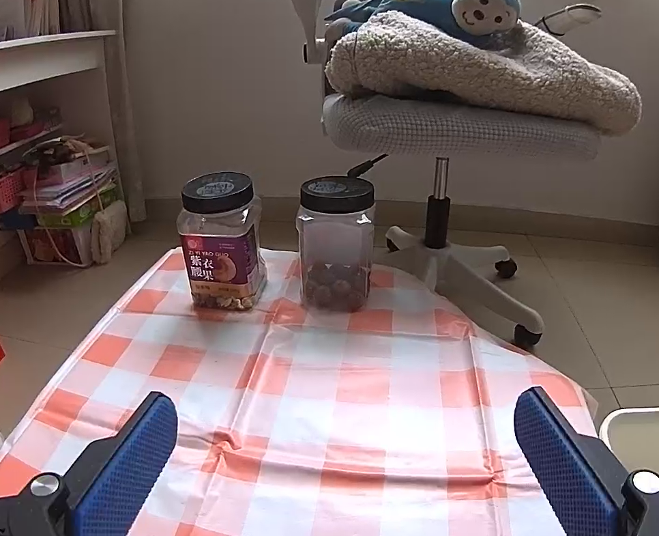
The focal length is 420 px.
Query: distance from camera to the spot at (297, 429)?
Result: 39 cm
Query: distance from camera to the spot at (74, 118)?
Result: 126 cm
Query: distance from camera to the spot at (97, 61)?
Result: 114 cm
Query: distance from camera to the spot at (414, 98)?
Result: 60 cm
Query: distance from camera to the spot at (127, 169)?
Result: 135 cm
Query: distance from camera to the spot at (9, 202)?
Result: 107 cm
